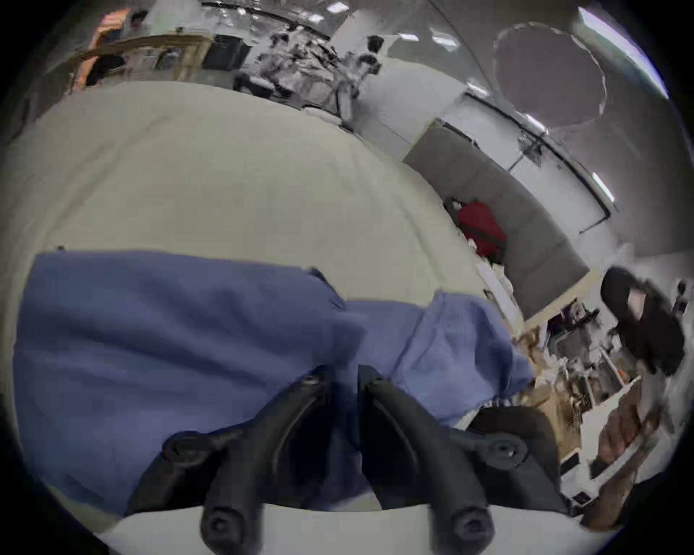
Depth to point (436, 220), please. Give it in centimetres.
52.7 cm
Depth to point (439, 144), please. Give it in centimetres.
87.1 cm
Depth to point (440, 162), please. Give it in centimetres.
88.0 cm
